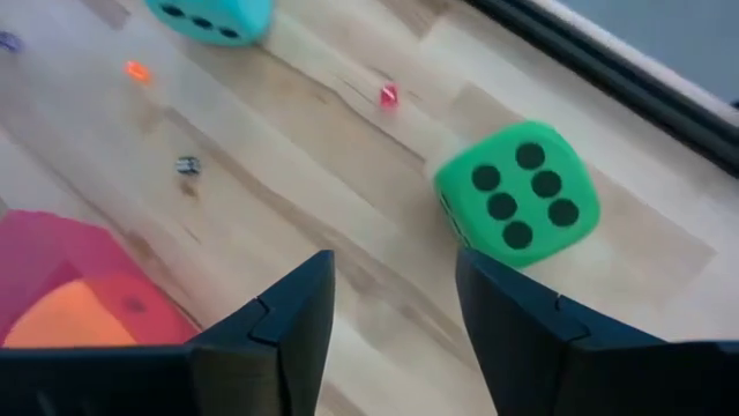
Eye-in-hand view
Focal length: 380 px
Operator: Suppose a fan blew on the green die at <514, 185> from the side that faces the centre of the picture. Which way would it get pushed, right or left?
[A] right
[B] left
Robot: A
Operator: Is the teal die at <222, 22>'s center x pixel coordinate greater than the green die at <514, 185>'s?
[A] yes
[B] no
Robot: B
